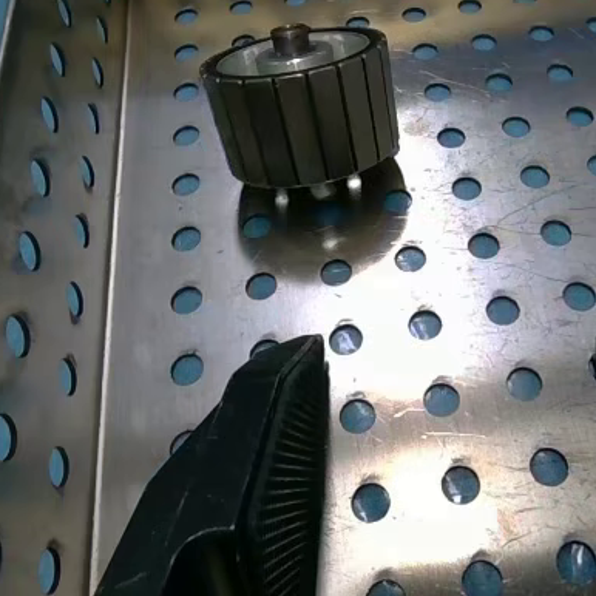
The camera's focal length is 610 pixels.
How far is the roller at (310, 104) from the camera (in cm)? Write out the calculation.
Physical size ≈ 3.7 cm
Edge pixels: (214, 118), (393, 93)
Size in pixels = √((393 - 214)² + (118 - 93)²) = 181 px
Depth = focal length × physical size / size in pixels = 610 × 3.7 / 181 = 12.5 cm
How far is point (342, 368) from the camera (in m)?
0.113
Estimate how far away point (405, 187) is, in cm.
13.7
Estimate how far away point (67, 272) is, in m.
0.113
